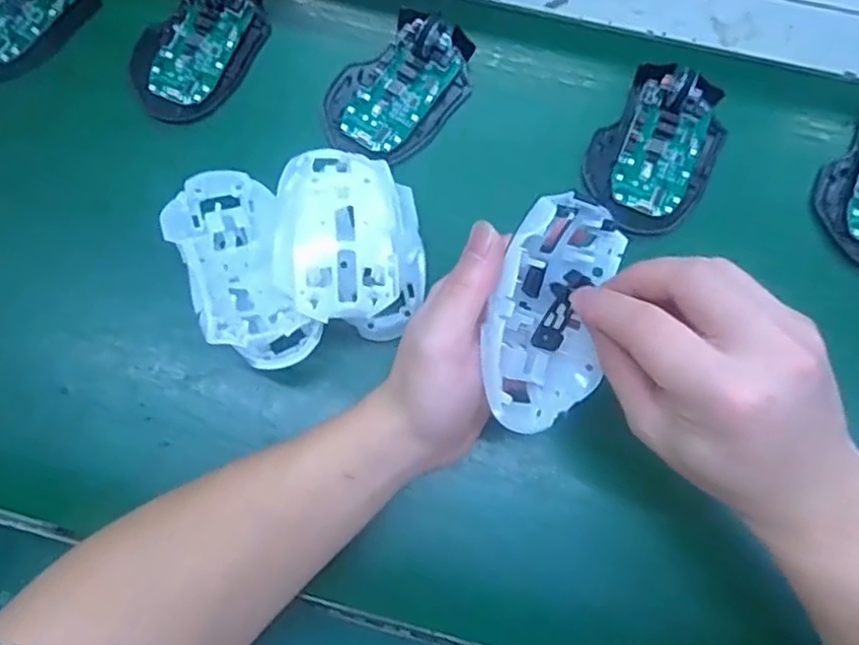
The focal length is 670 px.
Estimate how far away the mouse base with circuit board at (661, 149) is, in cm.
43.0
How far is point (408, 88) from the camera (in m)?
0.432
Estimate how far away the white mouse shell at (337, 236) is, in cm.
37.0
